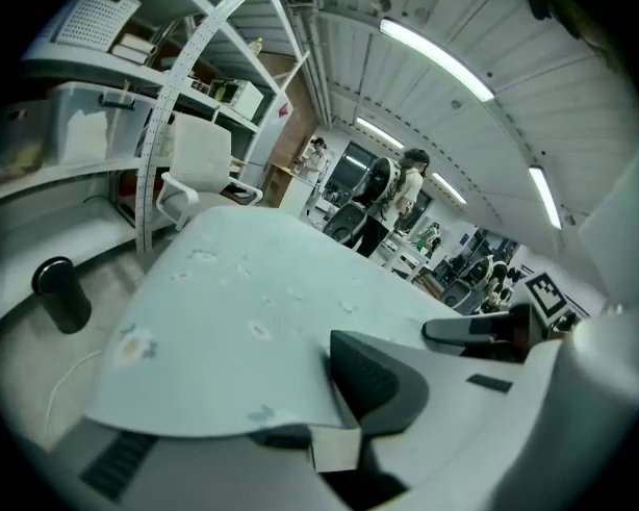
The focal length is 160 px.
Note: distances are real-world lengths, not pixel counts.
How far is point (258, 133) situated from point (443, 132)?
3.110m

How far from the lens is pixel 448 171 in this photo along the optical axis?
9.107 ft

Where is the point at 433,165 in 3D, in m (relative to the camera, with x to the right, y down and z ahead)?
(2.775, -2.185, 3.027)

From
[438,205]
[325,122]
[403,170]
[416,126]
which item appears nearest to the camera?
[403,170]

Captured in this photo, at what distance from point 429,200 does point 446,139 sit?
2717 millimetres

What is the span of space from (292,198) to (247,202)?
1.449 meters

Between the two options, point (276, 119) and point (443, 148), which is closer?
point (276, 119)

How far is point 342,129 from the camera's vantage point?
12.965ft

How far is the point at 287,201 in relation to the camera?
98.77 inches

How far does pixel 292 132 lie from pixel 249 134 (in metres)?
2.446

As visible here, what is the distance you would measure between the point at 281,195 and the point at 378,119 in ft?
9.249

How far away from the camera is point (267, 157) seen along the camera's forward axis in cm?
175.9

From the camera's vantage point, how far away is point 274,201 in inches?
103.74

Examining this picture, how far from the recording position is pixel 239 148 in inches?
50.99

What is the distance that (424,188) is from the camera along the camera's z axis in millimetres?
4346

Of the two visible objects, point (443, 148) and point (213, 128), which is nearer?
point (213, 128)

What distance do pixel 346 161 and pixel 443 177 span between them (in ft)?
9.223

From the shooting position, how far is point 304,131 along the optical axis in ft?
11.607

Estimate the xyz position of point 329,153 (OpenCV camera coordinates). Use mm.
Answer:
(303, -3103, 4274)

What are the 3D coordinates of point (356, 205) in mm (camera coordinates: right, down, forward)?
(314, -426, 1282)

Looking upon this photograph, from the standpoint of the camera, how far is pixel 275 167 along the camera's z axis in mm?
2748

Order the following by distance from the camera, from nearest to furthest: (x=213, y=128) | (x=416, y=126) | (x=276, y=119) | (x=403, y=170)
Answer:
(x=213, y=128), (x=403, y=170), (x=276, y=119), (x=416, y=126)

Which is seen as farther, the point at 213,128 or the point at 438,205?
the point at 438,205
